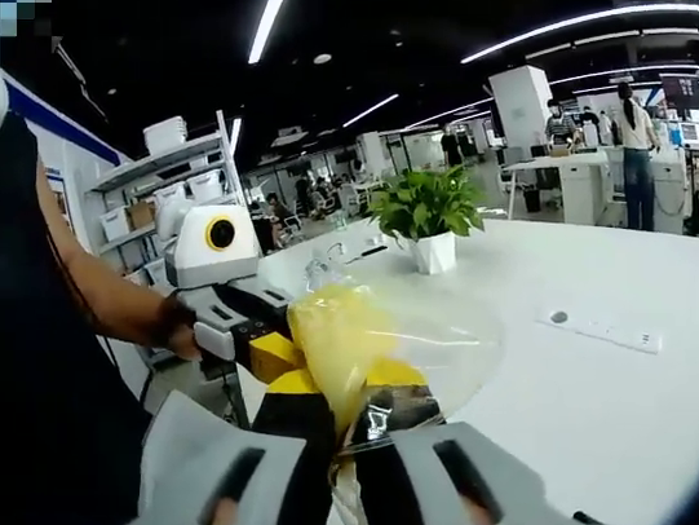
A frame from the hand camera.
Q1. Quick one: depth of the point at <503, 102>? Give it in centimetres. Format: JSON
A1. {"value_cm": 380.5}

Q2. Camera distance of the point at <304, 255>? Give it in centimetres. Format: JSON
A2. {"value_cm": 155.4}

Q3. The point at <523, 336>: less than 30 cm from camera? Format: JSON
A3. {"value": false}

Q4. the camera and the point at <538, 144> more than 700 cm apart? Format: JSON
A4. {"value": false}

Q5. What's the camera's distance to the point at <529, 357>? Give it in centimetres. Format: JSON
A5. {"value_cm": 38.8}

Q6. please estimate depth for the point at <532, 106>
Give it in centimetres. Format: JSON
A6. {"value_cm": 333.7}

